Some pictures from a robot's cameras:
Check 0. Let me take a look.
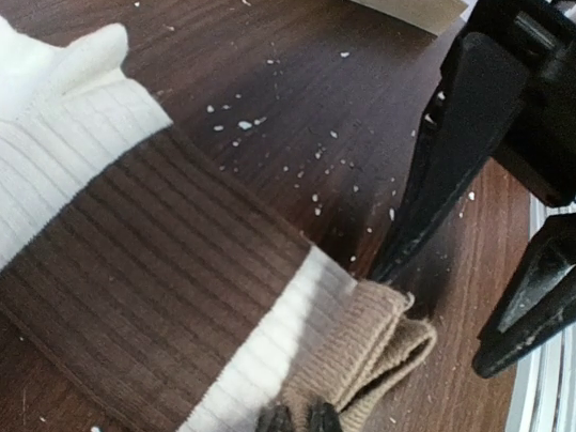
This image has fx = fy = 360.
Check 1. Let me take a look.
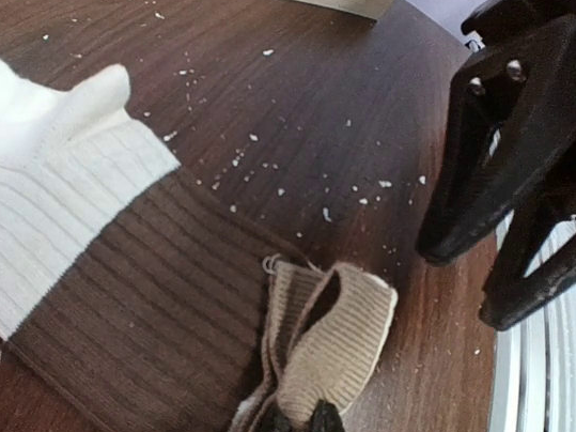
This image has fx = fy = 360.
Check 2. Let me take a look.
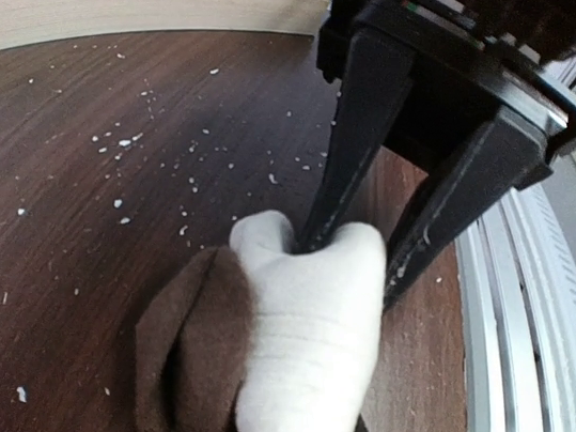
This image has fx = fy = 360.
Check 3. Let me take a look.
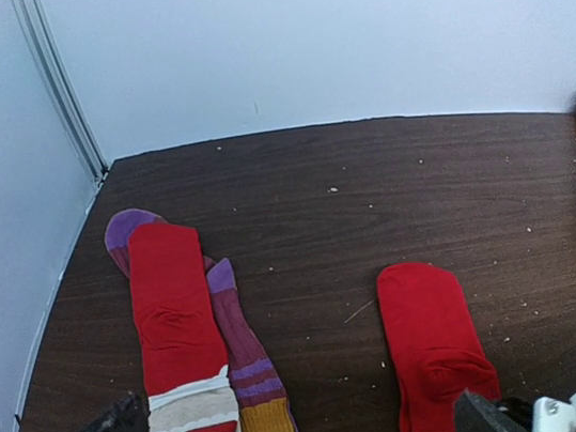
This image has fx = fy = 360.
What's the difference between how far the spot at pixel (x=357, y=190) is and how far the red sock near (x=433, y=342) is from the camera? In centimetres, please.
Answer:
17.2 cm.
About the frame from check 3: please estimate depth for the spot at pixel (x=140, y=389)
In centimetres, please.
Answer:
28.4 cm.
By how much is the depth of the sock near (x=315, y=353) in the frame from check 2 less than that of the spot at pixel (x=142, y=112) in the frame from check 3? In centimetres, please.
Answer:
48.7 cm.
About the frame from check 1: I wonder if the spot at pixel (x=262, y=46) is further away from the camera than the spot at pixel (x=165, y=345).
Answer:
Yep.
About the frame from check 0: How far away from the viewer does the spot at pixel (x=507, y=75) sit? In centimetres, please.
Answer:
7.8 cm.
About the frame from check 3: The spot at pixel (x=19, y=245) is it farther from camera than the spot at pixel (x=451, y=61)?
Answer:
Nope.
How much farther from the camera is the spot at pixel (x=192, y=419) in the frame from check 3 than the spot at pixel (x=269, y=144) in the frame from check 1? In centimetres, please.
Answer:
8.6 cm.
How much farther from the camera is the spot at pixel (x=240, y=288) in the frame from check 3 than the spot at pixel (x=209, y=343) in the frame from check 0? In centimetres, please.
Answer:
26.6 cm.
